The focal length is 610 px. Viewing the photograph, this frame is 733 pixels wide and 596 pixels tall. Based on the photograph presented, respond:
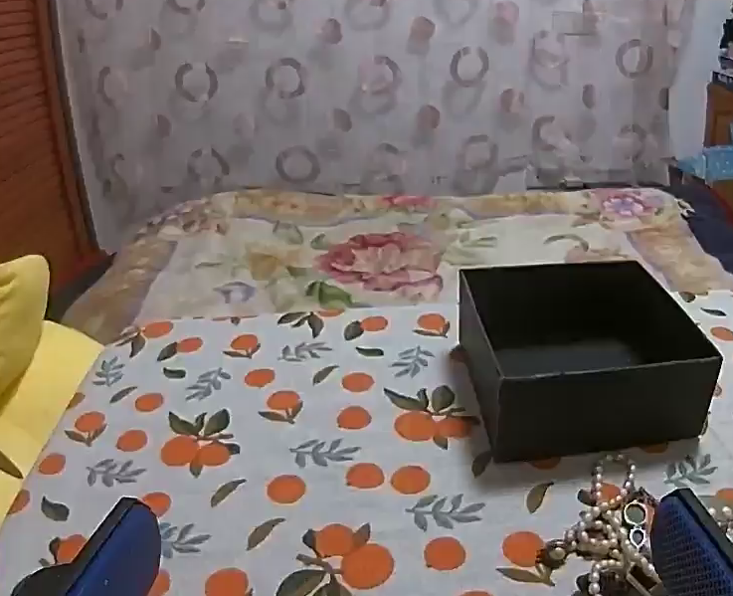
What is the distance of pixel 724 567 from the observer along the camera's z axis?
0.075 m

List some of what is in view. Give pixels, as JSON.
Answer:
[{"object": "open black box", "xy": [588, 358]}]

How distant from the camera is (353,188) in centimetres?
223.8

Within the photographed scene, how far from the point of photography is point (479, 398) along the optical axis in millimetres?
349

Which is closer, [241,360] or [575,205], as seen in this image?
[241,360]

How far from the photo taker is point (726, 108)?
1937mm

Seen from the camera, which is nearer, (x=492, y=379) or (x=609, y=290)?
(x=492, y=379)

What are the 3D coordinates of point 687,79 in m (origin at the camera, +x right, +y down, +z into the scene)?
(1.231, -0.871, 2.039)

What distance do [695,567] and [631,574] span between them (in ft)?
0.563

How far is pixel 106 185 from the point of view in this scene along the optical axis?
7.200ft

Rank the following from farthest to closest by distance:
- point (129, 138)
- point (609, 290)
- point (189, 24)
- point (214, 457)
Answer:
point (129, 138) > point (189, 24) > point (609, 290) > point (214, 457)

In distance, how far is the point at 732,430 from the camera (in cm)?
31.4

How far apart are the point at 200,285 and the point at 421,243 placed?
18.64 inches

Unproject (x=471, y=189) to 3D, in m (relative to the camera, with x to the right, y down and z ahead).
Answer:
(0.391, -0.408, 2.246)

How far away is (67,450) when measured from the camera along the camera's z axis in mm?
340

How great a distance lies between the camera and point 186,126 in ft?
6.920

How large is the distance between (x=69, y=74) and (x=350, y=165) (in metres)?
1.136

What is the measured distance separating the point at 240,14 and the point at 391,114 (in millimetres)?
652
